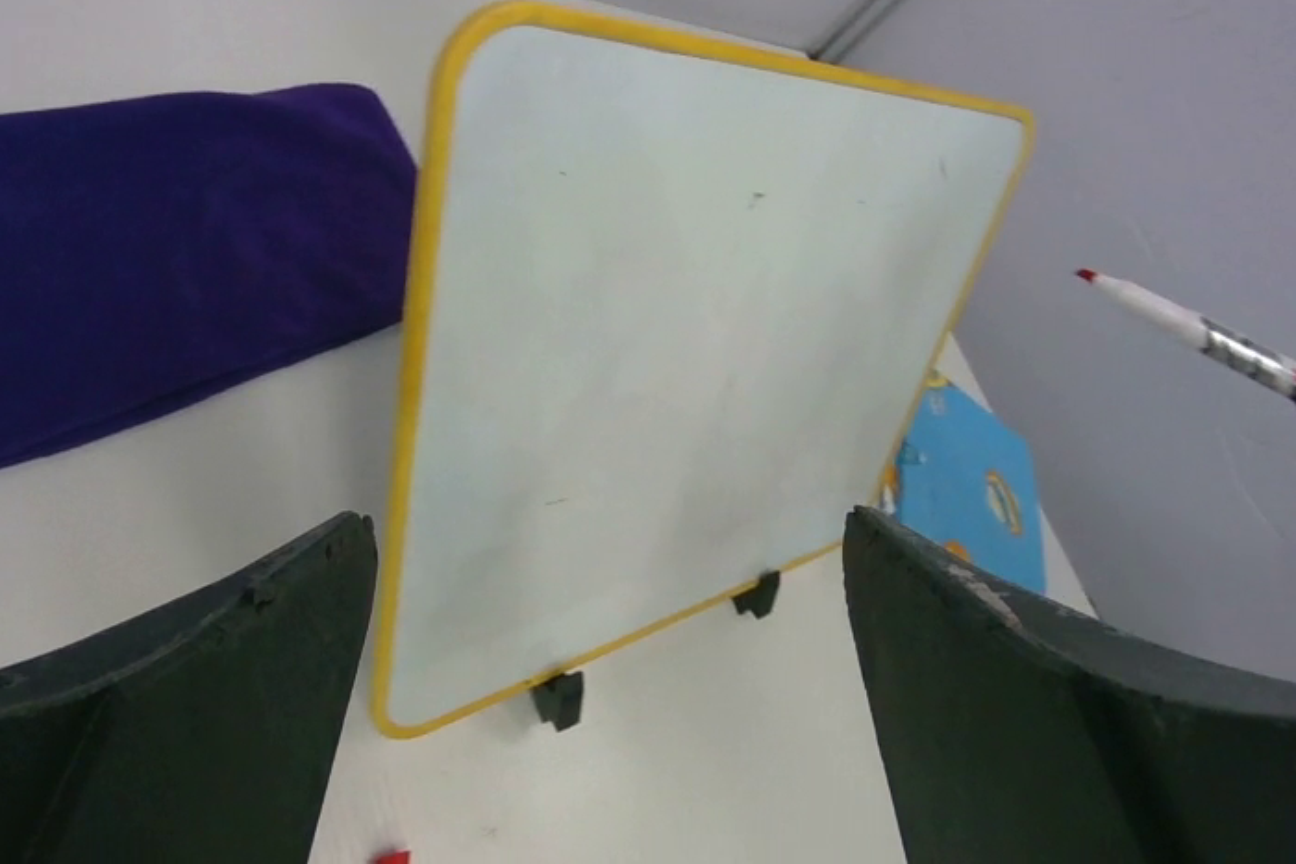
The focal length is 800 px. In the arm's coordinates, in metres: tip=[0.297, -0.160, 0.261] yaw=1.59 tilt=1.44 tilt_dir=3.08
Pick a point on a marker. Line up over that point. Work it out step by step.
Marker: at (1200, 332)
Spot straight below the gripper: (307, 727)
Error right in the picture ≈ 0.184 m
Error up in the picture ≈ 0.085 m
Picture right, in the arm's axes = (cos(yaw), sin(yaw)) = (cos(1.59), sin(1.59)) = (-0.019, 1.000)
Picture up, in the arm's axes = (-sin(yaw), cos(yaw)) = (-1.000, -0.019)
Move = error right · picture right + error up · picture up = 0.184 · (-0.019, 1.000) + 0.085 · (-1.000, -0.019) = (-0.088, 0.182) m
Goal = tip + move = (0.297, -0.160) + (-0.088, 0.182) = (0.209, 0.022) m
Length of the move = √((-0.088)² + 0.182²) = 0.202 m
Lined up to begin with (within 0.02 m)? 0.202 ≥ 0.02, so no
